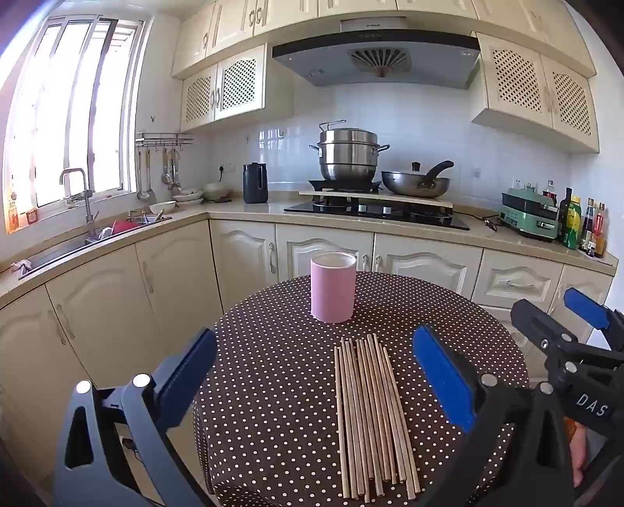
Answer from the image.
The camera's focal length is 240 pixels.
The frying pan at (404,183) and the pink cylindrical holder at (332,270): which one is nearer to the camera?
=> the pink cylindrical holder
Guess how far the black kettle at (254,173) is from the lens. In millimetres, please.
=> approximately 1245 mm
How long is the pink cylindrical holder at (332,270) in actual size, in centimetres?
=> approximately 13.5 cm
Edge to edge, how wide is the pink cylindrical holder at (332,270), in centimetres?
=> approximately 7.8 cm
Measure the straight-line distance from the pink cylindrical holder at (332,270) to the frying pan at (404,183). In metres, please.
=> approximately 0.691 m
